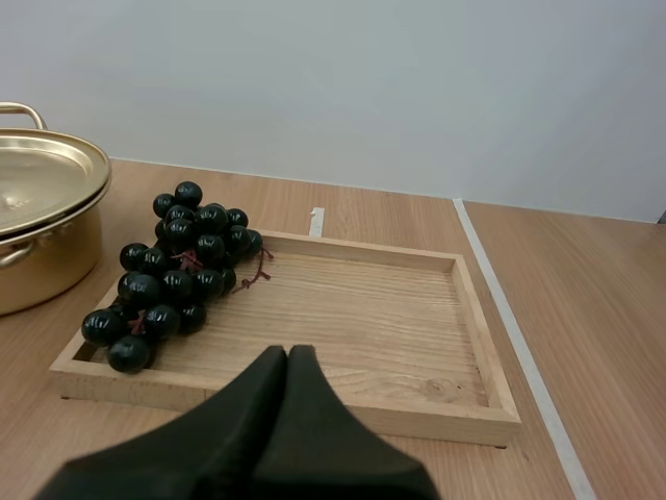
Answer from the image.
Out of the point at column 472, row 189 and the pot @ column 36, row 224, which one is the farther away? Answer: the point at column 472, row 189
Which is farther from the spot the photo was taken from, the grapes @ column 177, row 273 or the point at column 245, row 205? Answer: the point at column 245, row 205
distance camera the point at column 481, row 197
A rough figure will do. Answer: 19 in
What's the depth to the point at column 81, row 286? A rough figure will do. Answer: 12 in
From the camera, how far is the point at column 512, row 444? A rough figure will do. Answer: 9 in
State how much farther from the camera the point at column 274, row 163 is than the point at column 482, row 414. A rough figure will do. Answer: 10 in
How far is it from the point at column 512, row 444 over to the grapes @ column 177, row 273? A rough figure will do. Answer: 9 in
